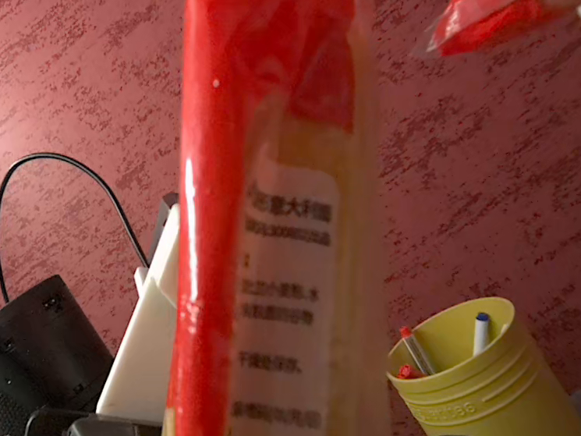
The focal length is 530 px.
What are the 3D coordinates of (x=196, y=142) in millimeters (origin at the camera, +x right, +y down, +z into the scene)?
(-16, -11, 85)

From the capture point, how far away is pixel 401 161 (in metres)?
0.651

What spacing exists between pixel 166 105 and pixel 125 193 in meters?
0.110

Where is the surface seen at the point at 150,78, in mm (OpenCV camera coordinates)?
(-170, -155, 616)

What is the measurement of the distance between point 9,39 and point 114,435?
0.591 meters

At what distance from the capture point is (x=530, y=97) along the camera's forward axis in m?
0.668

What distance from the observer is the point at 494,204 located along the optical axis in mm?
664

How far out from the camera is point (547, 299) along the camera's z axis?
2.203 feet

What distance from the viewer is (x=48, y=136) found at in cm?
60.2

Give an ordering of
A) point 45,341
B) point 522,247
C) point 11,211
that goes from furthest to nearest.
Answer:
point 522,247 > point 11,211 > point 45,341

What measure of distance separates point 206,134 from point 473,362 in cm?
38.9

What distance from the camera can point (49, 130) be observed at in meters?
0.602

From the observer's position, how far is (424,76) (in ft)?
2.144

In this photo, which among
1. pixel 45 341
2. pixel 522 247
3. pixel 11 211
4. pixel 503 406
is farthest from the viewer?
pixel 522 247

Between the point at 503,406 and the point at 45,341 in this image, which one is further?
the point at 503,406

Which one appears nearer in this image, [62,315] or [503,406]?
[62,315]

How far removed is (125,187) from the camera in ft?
2.012

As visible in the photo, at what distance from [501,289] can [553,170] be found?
0.451 feet

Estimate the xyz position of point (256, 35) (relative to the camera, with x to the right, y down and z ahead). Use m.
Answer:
(-0.006, -0.027, 0.087)

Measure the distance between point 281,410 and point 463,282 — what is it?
0.609 m

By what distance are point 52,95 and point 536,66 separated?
0.558 metres

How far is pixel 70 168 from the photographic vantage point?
1.986 ft
